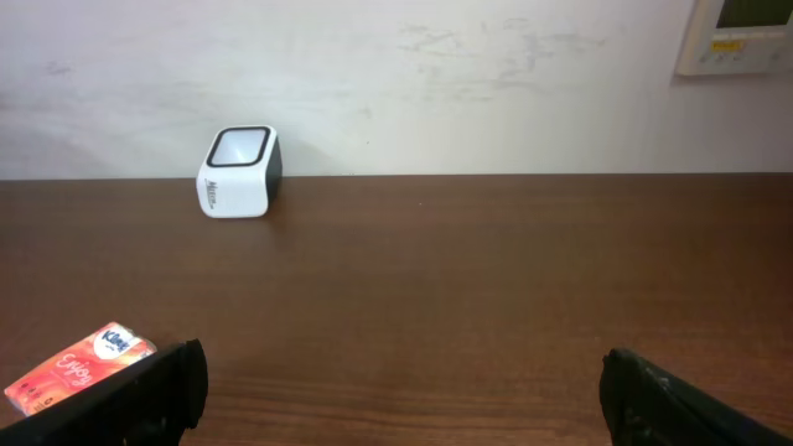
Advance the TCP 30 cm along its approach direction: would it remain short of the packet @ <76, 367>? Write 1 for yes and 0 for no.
0
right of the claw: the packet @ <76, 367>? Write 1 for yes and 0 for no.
0
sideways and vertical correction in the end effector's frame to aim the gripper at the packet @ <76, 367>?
left 22.7 cm and down 14.1 cm
